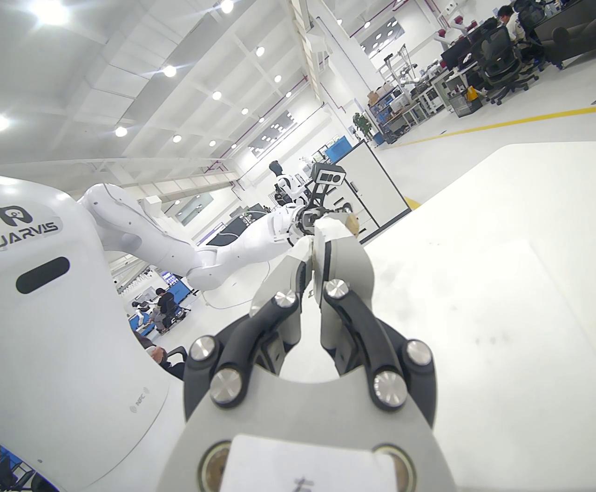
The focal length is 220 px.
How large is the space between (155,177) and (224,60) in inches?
126.26

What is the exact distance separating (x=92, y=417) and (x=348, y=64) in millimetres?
6487

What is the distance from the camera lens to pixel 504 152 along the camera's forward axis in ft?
1.849

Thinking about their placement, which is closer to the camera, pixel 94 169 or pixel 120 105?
pixel 120 105

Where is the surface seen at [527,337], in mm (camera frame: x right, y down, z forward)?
(251, 112, 228)

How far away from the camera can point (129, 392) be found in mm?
310

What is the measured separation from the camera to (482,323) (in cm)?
27.8

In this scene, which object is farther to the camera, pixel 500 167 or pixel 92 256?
pixel 500 167

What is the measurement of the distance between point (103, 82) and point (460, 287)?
4.505 m

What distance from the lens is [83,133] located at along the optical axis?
3245 millimetres

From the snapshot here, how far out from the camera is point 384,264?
55.3 cm

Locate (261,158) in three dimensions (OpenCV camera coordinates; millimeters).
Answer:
(-1082, -2229, 6281)

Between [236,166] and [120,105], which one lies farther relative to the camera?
[236,166]

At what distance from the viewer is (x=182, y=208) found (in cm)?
615.9

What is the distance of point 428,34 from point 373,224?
6.635 m

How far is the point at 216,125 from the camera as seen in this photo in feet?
18.562

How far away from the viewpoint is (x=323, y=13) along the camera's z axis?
4.588 metres

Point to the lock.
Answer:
(353, 225)
